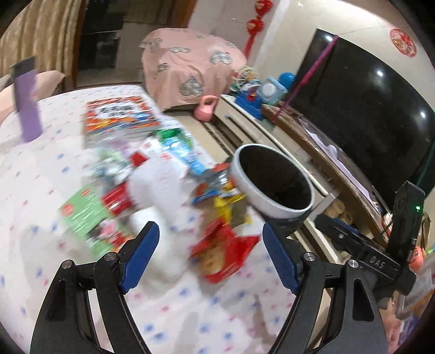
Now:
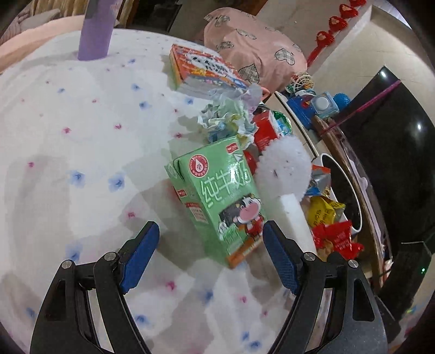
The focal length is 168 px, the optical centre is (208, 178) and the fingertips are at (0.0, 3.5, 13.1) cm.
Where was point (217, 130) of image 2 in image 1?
[97, 177]
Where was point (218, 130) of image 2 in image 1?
[98, 176]
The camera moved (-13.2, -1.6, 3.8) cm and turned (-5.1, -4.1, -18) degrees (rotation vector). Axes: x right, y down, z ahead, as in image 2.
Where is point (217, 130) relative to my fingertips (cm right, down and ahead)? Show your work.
In image 1: (97, 177)
Lens distortion: too large to triangulate
Depth by eye ≈ 16.6 cm
Right of the camera ≈ 0.8 cm
Down from the camera ≈ -4.9 cm
Offset = (right, down, depth) - fingertips = (0.8, -4.9, 16.6) - (0.0, 3.5, 13.1) = (0.8, -8.4, 3.5) cm
Would closing now pinch that exact spot? no
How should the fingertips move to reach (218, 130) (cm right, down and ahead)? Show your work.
In image 1: (98, 176)
Lens distortion: too large to triangulate
Depth by eye ≈ 16.5 cm
Right of the camera = (x - centre x) · depth / focal length = (218 - 208) · 16.5 / 168 = 1.0 cm
Down from the camera = (y - centre y) · depth / focal length = (130 - 178) · 16.5 / 168 = -4.7 cm
Offset = (right, down, depth) - fingertips = (1.0, -4.7, 16.5) - (0.0, 3.5, 13.1) = (1.0, -8.2, 3.4) cm
Would closing now pinch that exact spot? no
